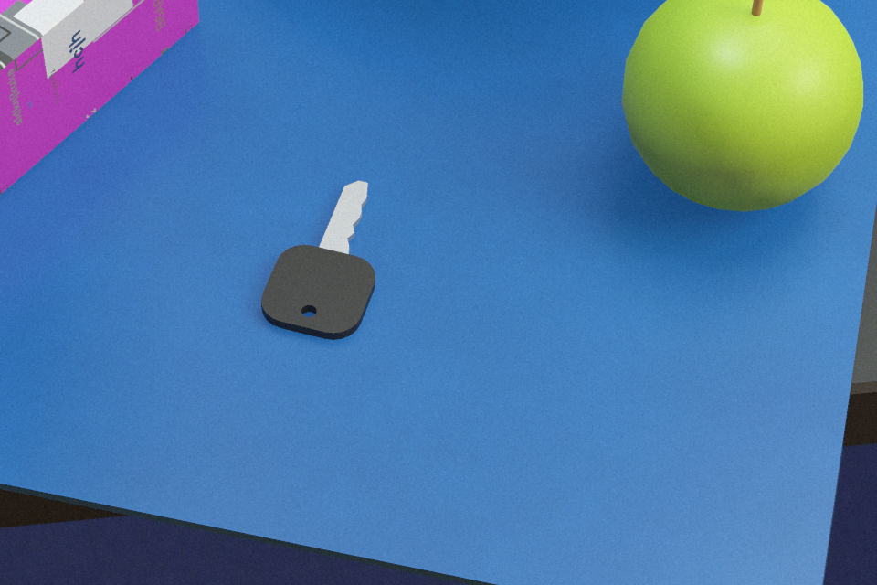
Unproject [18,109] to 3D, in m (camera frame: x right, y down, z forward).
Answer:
(-0.110, -0.048, 0.617)

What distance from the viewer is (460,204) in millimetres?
633

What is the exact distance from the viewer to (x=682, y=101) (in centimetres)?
59.6

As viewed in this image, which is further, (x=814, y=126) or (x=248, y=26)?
(x=248, y=26)

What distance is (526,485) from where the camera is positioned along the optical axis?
0.576 m

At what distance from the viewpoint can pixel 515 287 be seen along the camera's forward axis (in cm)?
61.5

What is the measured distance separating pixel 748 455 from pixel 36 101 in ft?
0.684

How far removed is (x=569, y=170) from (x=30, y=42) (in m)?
0.148

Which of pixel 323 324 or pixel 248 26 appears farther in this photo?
pixel 248 26

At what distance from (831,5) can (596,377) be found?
0.156m

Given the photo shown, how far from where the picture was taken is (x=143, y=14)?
2.119ft

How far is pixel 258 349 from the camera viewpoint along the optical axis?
60.0cm

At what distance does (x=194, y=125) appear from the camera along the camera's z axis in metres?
0.648

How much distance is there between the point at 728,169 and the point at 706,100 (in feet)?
0.063

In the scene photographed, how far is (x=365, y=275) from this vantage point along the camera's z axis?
612 millimetres

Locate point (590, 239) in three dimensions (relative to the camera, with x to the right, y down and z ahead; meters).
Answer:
(0.040, -0.014, 0.626)

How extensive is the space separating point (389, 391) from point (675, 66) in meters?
0.110

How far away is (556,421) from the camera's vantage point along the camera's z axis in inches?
23.14

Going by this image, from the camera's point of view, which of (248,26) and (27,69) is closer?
(27,69)

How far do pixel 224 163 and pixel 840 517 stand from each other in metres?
1.132

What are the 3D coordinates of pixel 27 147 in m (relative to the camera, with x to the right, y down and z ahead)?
(-0.110, -0.039, 0.630)
